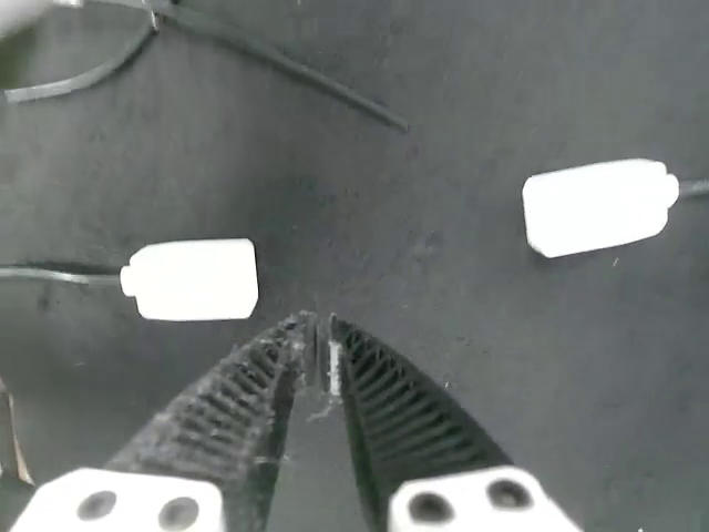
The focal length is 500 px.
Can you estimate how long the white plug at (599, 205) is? 6.4 centimeters
